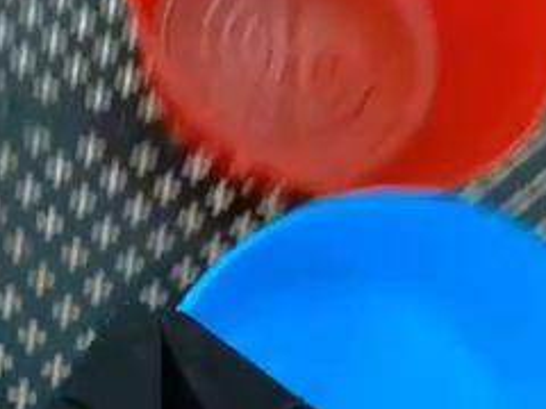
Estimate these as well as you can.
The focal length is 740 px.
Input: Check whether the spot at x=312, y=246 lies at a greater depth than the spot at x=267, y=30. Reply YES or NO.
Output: NO
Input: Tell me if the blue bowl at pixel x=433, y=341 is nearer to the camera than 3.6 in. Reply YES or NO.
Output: NO
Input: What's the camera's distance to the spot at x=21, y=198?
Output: Approx. 7.9 in
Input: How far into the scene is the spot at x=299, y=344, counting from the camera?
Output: Approx. 7.7 in
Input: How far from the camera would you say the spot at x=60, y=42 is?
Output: Approx. 8.5 in
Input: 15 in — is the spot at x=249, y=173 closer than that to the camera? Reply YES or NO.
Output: YES
